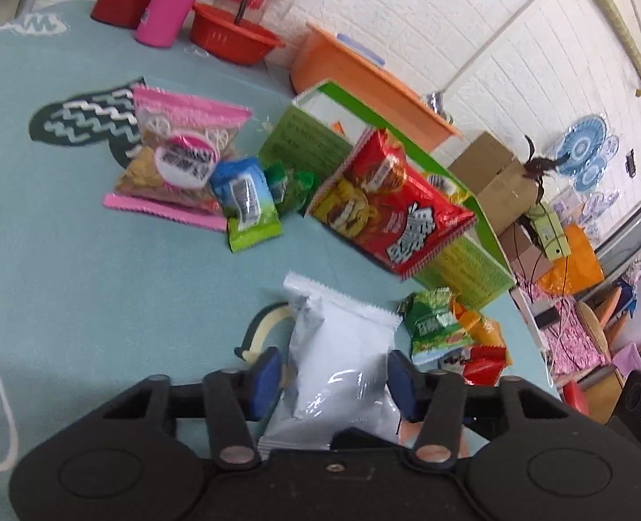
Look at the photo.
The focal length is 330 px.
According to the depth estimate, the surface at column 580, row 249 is 1.082 meters from the camera.
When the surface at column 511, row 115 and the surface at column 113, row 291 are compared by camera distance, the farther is the surface at column 511, row 115.
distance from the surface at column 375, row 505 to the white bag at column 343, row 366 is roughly 0.100 meters
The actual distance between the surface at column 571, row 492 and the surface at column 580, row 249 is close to 1.480 meters.
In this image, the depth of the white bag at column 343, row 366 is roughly 0.144 meters.
